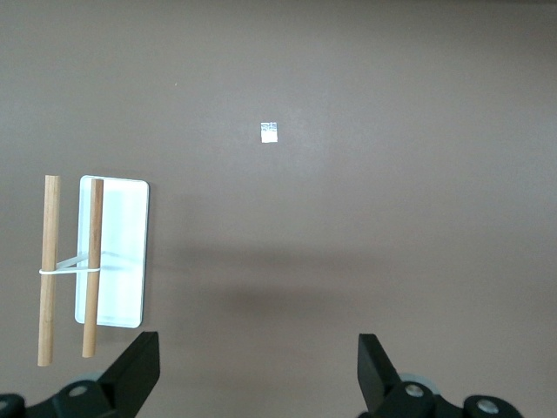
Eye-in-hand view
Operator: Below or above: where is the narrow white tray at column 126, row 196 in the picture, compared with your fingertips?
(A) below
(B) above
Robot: B
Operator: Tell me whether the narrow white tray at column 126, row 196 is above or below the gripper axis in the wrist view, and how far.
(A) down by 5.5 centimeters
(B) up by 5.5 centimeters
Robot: B
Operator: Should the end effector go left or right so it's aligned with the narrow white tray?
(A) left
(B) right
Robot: A
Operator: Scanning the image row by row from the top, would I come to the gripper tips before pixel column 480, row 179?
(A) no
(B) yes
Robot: A
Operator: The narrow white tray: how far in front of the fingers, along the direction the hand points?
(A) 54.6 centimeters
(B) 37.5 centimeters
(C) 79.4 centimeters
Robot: B
